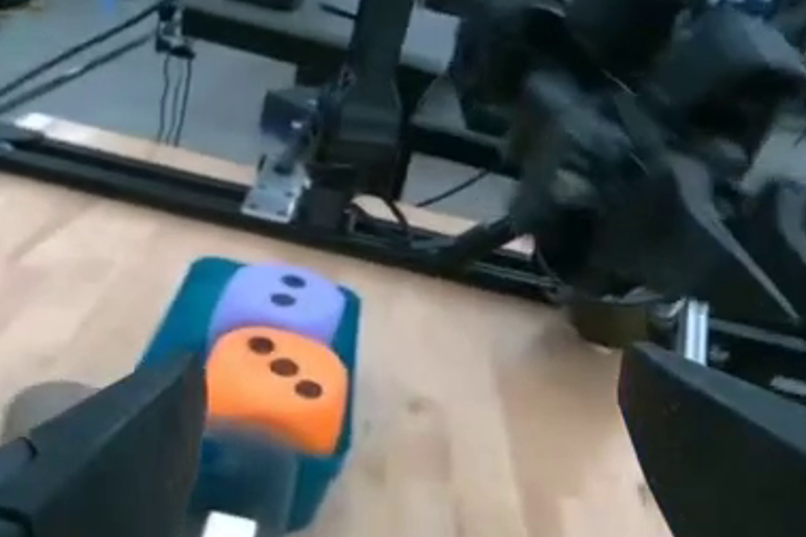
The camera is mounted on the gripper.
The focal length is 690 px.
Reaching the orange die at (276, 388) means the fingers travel 4.8 cm left, 14.3 cm down and 22.7 cm forward.
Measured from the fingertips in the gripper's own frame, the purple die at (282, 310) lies 5.1 cm left, 13.2 cm down and 30.4 cm forward.
